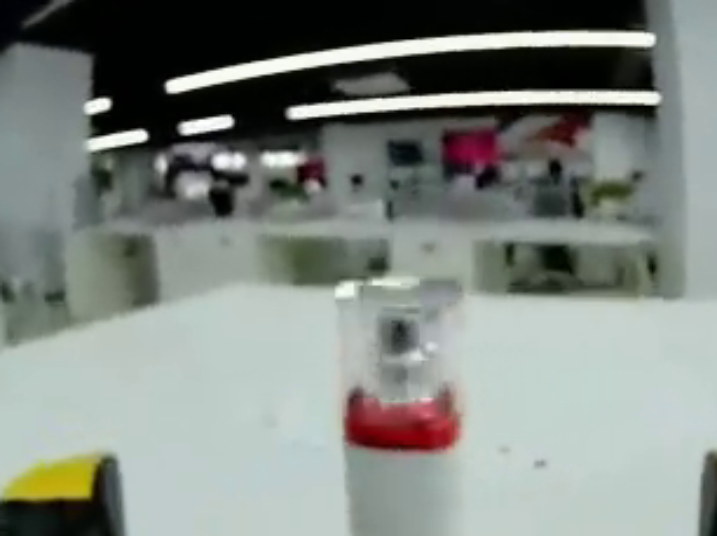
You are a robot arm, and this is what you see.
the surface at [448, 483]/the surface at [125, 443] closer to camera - The surface at [448, 483].
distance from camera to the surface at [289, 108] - 475 centimetres.
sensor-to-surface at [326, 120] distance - 475 centimetres.
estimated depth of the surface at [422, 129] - 466 centimetres.
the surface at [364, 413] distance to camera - 15 centimetres.
